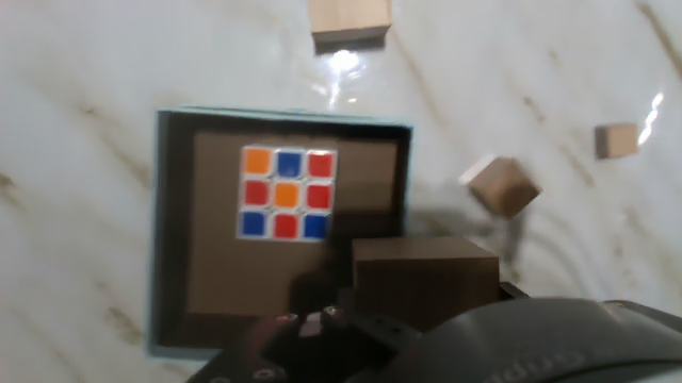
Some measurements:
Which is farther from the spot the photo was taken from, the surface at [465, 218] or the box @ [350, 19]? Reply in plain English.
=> The surface at [465, 218] is further.
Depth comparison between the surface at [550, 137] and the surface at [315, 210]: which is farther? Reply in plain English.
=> the surface at [550, 137]
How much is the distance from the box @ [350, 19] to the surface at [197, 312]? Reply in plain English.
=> Around 23.0 centimeters.
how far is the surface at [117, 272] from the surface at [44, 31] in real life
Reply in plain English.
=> Somewhere around 17.4 centimeters.
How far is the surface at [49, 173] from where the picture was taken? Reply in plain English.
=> Maybe 34.1 centimeters.
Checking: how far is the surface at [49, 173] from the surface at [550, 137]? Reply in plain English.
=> The distance is about 35.5 centimeters.
